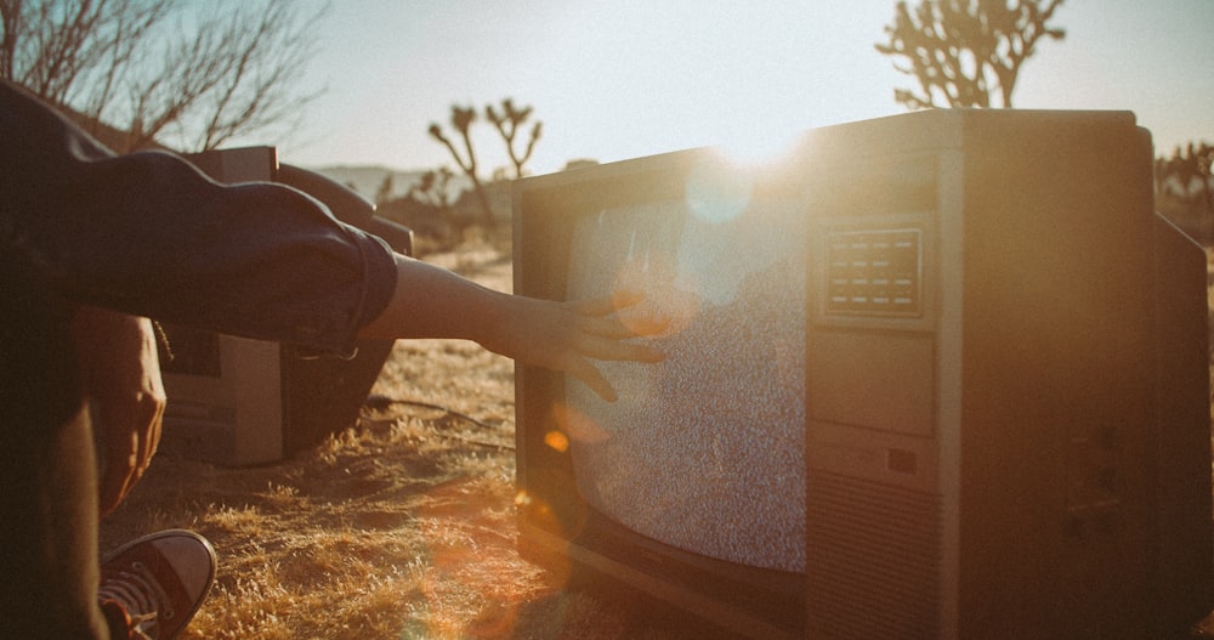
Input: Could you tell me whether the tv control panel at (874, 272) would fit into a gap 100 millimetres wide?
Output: yes
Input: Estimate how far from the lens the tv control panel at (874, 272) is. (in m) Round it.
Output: 0.78 metres
